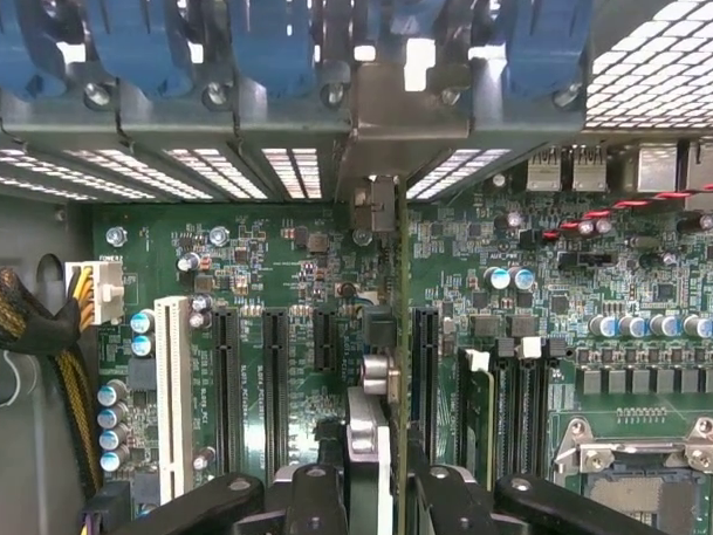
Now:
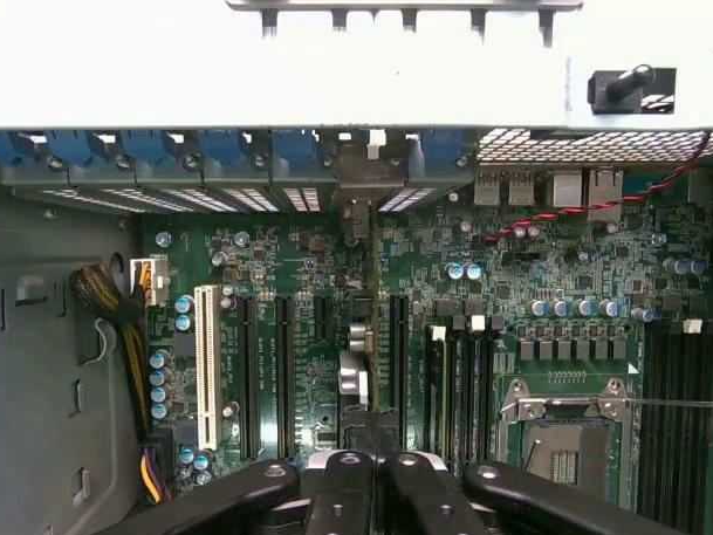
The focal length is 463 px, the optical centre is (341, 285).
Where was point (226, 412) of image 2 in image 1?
[198, 463]
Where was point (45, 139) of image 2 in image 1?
out of view
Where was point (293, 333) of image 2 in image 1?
[286, 358]
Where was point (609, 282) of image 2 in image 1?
[697, 293]
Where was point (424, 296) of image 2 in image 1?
[457, 311]
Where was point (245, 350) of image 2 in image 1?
[222, 382]
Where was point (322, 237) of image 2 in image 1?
[324, 233]
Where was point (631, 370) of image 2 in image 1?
out of view
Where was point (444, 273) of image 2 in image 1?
[483, 281]
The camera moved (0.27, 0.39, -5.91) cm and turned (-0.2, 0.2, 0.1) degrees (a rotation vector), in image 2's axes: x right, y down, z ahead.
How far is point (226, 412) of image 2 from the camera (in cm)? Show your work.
Same point in image 1: (198, 463)
Lens distortion: small
Without the rotation = (198, 463) rotated by (0.2, -0.2, -0.1) degrees = (197, 462)
Disparity in y = 462 - 412 = 50 px
Pixels from centre = 462 - 285 = 177 px
Depth = (focal length × move down - pixels from centre × move ahead) / disparity = (463 × 0.39 - 177 × (-5.91)) / 50 = (180.57 - (-1046.07)) / 50 = 1226.64 / 50 = 24.5 cm
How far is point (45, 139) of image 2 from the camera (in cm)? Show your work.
Same point in image 1: out of view, so can't triangulate
Estimated depth ≈ 13.1 cm
